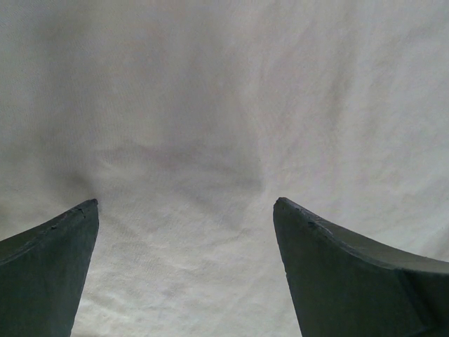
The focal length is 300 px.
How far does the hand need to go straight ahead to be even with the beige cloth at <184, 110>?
~3.4 cm
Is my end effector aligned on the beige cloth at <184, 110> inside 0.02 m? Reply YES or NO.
NO
